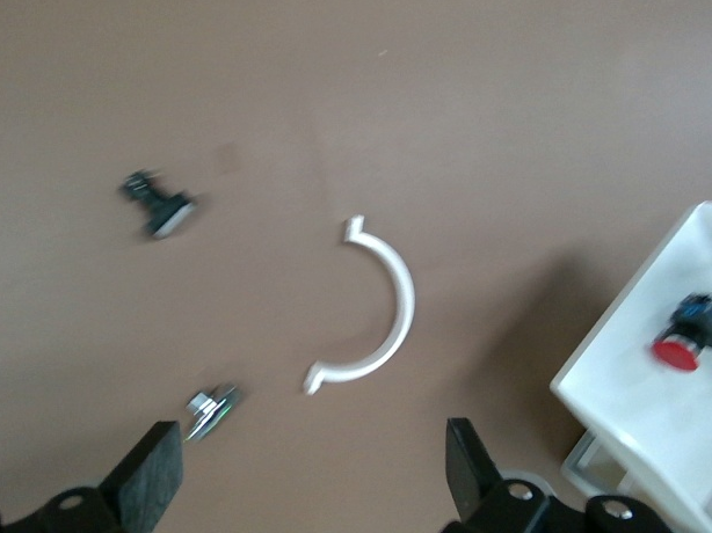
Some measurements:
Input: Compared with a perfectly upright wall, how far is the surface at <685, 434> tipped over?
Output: 73 degrees
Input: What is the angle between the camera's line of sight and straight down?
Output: 17 degrees
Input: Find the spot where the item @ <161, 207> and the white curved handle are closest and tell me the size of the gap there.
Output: 160 mm
